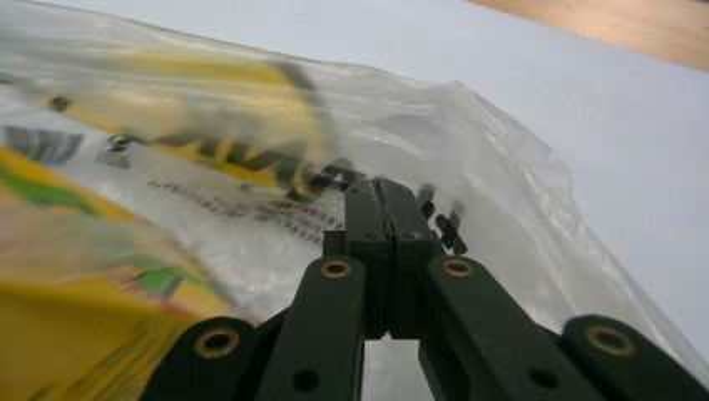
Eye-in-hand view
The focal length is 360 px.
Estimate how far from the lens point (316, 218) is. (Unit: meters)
About 0.142m.
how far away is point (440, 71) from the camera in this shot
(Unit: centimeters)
About 18.0cm.
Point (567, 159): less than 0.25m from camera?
Yes.
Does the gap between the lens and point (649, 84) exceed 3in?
Yes.
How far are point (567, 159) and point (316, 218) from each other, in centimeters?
About 10.9cm.
